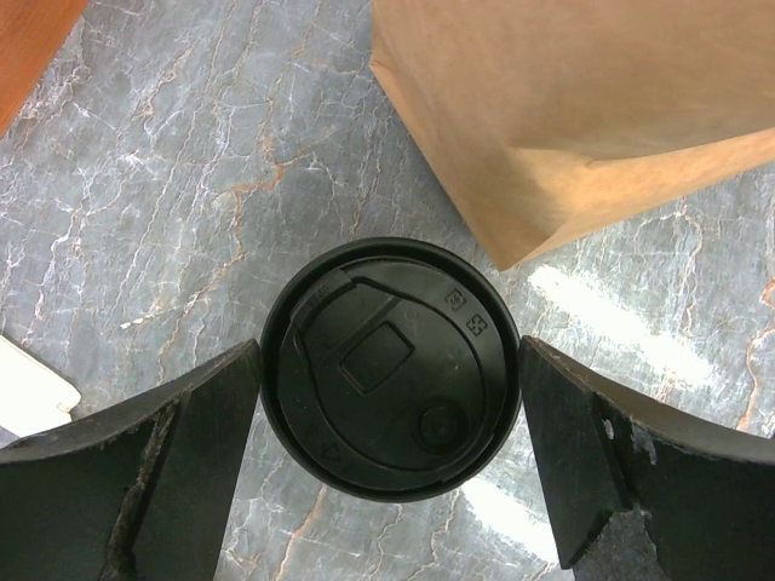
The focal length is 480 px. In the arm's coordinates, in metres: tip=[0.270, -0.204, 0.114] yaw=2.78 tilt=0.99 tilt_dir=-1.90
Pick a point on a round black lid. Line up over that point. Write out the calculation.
Round black lid: at (391, 392)
Where the gripper would land: (389, 351)
Gap right in the picture ~ 0.001 m
Gap up in the picture ~ -0.013 m
Picture right, in the arm's axes = (cos(yaw), sin(yaw)) = (cos(2.78), sin(2.78)) = (-0.935, 0.354)
Picture up, in the arm's axes = (-sin(yaw), cos(yaw)) = (-0.354, -0.935)
Move = gap right * picture right + gap up * picture up = 0.001 * (-0.935, 0.354) + (-0.013) * (-0.354, -0.935) = (0.004, 0.013) m
New position = tip + move = (0.270, -0.204) + (0.004, 0.013) = (0.274, -0.191) m
Distance to move = sqrt(0.004**2 + 0.013**2) = 0.014 m
Lined up to begin with (within 0.02 m)? 0.014 < 0.02, so yes
